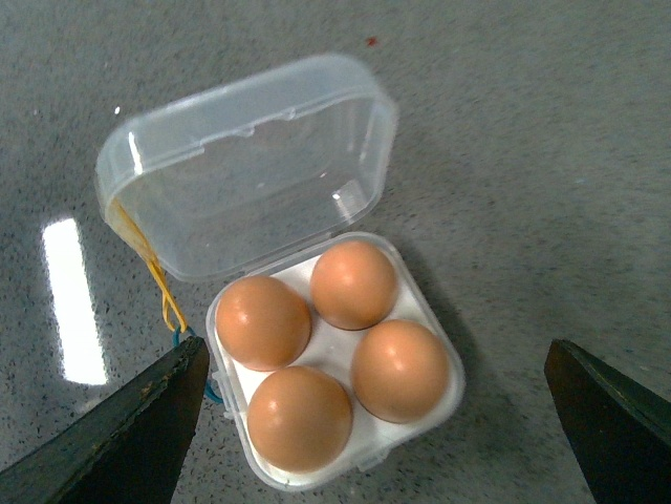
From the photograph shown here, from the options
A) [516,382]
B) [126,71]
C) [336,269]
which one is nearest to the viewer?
[336,269]

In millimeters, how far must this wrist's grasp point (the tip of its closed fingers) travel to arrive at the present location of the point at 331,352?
92

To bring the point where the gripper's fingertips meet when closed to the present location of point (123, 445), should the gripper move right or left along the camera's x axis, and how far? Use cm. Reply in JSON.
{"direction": "left", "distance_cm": 4.3}

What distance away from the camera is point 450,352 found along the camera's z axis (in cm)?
17.3

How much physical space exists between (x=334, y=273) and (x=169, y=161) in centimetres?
8.8

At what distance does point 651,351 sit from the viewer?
8.44 inches

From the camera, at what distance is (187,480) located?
19.9 centimetres

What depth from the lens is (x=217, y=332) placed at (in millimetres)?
179

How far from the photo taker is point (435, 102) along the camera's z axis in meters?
0.303

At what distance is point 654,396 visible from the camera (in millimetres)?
77

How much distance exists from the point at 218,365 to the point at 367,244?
84 mm

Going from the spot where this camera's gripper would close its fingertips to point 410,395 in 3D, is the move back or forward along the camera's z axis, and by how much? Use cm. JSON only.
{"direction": "forward", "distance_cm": 5.9}

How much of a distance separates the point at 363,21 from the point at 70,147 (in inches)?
9.81

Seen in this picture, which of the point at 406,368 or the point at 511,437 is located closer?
the point at 406,368

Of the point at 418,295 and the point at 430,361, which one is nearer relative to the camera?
the point at 430,361

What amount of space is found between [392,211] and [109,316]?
0.579 feet

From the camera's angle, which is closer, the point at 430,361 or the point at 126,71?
the point at 430,361

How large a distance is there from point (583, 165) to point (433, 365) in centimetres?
19.4

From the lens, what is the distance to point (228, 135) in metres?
0.113

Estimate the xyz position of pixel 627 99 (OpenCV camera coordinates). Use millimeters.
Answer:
(207, -112, 293)

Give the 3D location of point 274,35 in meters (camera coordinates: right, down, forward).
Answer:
(-0.051, -0.182, 0.340)

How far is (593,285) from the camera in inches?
9.12

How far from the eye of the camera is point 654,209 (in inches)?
9.93

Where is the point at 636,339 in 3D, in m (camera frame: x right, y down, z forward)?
(0.158, 0.043, 0.218)

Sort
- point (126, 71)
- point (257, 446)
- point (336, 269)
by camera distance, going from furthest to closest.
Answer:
point (126, 71)
point (336, 269)
point (257, 446)

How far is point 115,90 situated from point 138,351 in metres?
0.212

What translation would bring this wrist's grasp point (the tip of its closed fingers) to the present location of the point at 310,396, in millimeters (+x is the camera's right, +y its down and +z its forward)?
(-17, 30, 58)
